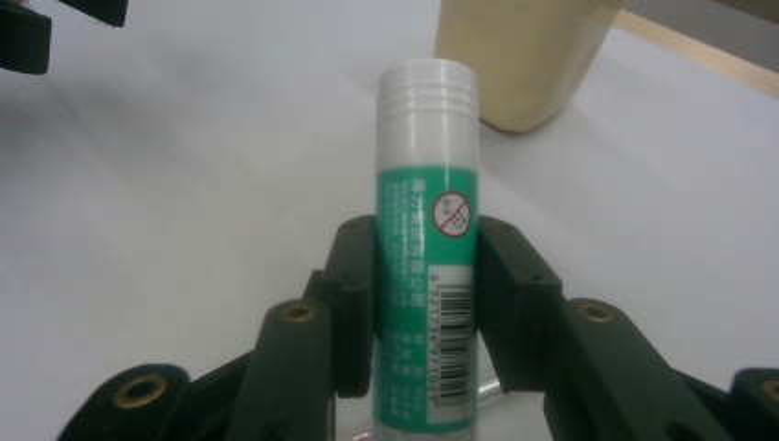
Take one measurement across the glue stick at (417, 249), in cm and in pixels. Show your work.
Actual span ~ 1.9 cm
Edges: (378, 249), (474, 250)
Span in pixels = sqrt((474 - 378)**2 + (250 - 249)**2) = 96 px
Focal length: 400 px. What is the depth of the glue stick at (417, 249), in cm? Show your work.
Distance from the camera = focal length * actual span / span in pixels = 400 * 1.9 / 96 = 7.9 cm
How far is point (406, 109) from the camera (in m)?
0.076
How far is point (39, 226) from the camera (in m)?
0.196
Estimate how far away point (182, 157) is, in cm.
23.1
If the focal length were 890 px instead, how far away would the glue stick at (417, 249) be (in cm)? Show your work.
Distance from the camera = focal length * actual span / span in pixels = 890 * 1.9 / 96 = 17.6 cm
